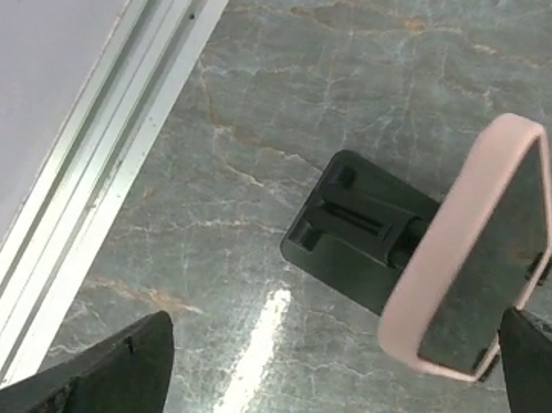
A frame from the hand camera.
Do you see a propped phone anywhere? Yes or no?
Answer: yes
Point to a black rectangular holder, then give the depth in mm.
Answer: x=343, y=228, 291 mm
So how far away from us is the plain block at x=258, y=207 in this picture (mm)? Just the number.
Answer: can't see any plain block
